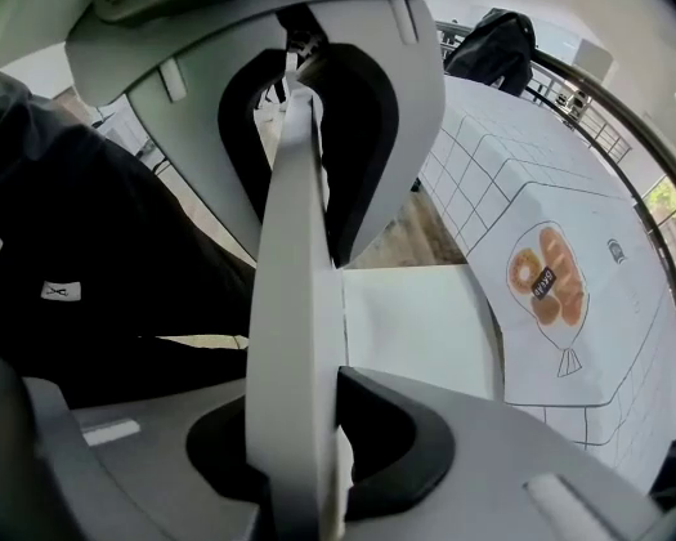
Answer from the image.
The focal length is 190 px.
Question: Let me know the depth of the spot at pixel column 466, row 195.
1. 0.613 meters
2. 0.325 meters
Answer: 2

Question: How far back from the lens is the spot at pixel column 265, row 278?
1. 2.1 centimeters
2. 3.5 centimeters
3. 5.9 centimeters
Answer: 3

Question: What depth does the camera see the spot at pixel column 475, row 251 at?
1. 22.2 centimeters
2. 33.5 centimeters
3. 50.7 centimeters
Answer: 2

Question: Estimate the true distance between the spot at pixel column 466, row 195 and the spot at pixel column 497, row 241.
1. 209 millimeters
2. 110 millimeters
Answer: 2

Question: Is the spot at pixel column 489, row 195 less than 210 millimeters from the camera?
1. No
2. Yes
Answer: 1

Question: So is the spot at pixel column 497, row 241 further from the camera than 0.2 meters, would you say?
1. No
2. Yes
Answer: 2

